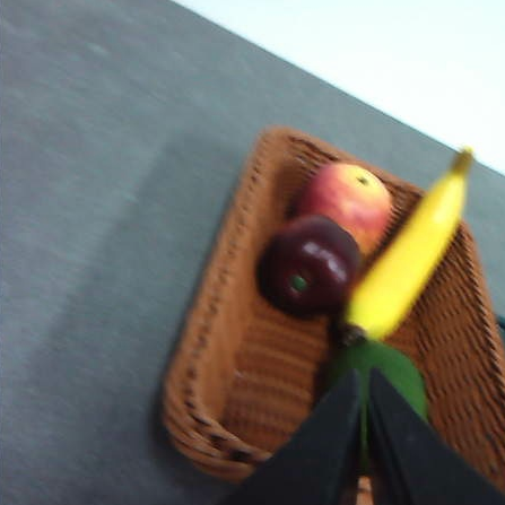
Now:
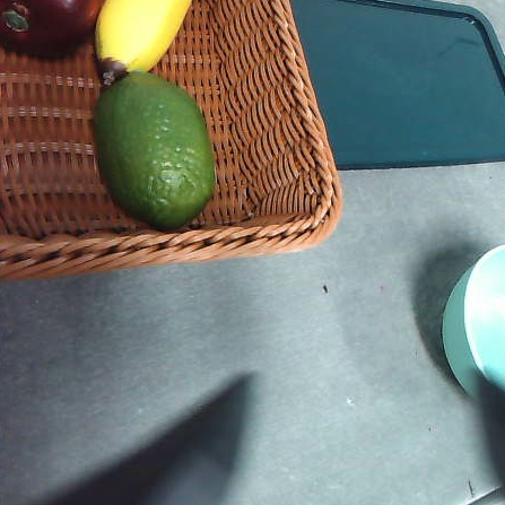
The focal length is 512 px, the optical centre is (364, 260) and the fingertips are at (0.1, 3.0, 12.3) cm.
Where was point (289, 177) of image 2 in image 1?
[485, 470]
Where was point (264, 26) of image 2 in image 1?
[472, 333]
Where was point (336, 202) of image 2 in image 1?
out of view
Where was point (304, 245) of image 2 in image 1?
out of view
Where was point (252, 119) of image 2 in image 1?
[448, 407]
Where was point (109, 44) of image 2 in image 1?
[358, 316]
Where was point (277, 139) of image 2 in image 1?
[474, 429]
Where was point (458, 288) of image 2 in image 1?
out of view
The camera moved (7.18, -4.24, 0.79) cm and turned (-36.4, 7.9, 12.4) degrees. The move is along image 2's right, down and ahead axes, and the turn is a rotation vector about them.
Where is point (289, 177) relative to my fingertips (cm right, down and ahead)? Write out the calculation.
Match in image 1: (485, 470)
Lens distortion: small
Without the rotation = (485, 470) rotated by (36.4, -7.9, -12.4) degrees = (412, 111)
Disparity in x = 412 - 289 = 123 px
Pixels from centre = 412 - 364 = 48 px
Depth = (focal length × move right - pixels from centre × move ahead) / disparity = (512 × 7.18 - 48 × 0.79) / 123 = (3676.16 - 37.92) / 123 = 3638.24 / 123 = 29.6 cm
Right of the camera = (x - centre x) × depth / focal length = (289 - 364) × 29.6 / 512 = -4.3 cm
Down from the camera = (y - centre y) × depth / focal length = (177 - 260) × 29.6 / 512 = -4.8 cm
Offset = (right, down, depth) - fingertips = (-4.3, -4.8, 29.6) - (0.1, 3.0, 12.3) = (-4.4, -7.8, 17.3) cm
Is that point where the fingertips would close? no
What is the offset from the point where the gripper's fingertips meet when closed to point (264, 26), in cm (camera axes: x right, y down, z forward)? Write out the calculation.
Match in image 1: (472, 333)
Lens distortion: small
Without the rotation = (472, 333) rotated by (36.4, -7.9, -12.4) degrees = (383, -33)
Disparity in x = 383 - 264 = 119 px
Pixels from centre = 383 - 364 = 19 px
Depth = (focal length × move right - pixels from centre × move ahead) / disparity = (512 × 7.18 - 19 × 0.79) / 119 = (3676.16 - 15.01) / 119 = 3661.15 / 119 = 30.8 cm
Right of the camera = (x - centre x) × depth / focal length = (264 - 364) × 30.8 / 512 = -6.0 cm
Down from the camera = (y - centre y) × depth / focal length = (26 - 260) × 30.8 / 512 = -14.1 cm
Offset = (right, down, depth) - fingertips = (-6.0, -14.1, 30.8) - (0.1, 3.0, 12.3) = (-6.1, -17.1, 18.5) cm
Is that point where the fingertips would close? no
